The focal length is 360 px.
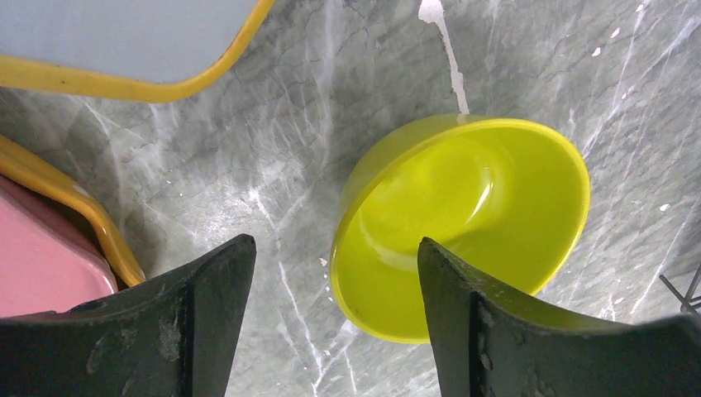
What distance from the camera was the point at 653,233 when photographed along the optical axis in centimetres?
25.9

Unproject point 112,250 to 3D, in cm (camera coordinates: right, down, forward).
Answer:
(-9.3, 1.9, 13.9)

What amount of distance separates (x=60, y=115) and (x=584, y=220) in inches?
8.46

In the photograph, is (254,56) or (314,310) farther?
(314,310)

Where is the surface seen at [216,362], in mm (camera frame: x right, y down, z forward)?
(-40, 49, 108)

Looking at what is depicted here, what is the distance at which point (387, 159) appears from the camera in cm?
12.3

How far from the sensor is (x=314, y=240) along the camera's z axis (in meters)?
0.192

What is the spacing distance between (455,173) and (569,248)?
62 millimetres

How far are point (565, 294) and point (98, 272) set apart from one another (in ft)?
0.986

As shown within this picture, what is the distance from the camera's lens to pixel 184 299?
87 millimetres

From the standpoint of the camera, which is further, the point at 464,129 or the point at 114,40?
the point at 464,129

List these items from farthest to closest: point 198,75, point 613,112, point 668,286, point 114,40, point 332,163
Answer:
point 668,286, point 613,112, point 332,163, point 198,75, point 114,40

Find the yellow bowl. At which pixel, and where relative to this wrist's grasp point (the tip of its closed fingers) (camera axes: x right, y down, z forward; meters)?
[472,208], offset (0.072, -0.014, 0.042)

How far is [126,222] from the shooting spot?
0.161 meters

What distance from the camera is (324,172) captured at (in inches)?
6.74

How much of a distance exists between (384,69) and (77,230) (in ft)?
0.445

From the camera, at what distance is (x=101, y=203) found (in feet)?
0.507

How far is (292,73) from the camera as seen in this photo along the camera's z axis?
14.4 centimetres
